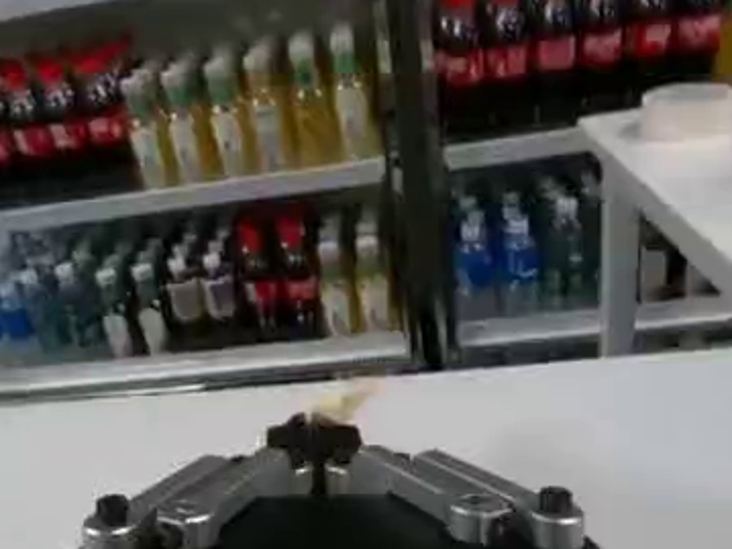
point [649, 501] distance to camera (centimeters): 33.1
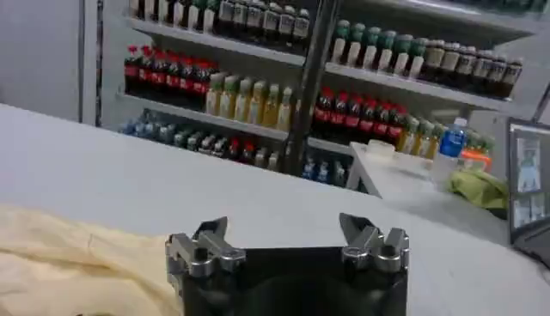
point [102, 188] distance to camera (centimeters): 43.5
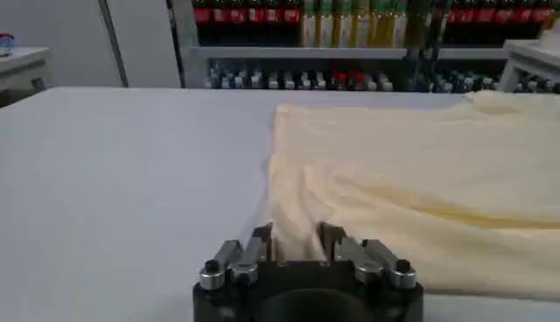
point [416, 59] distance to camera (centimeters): 111.8
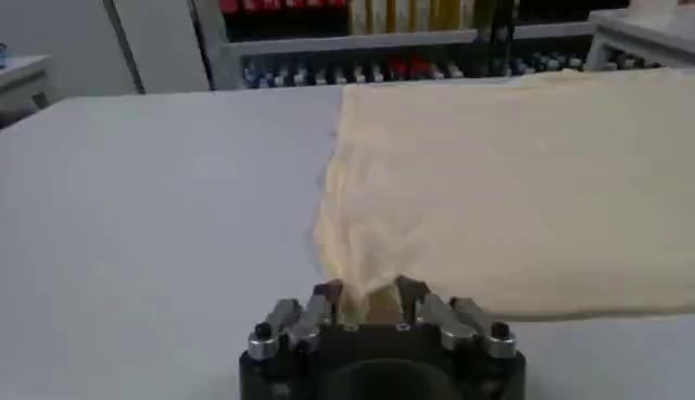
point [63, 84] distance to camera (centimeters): 187.5
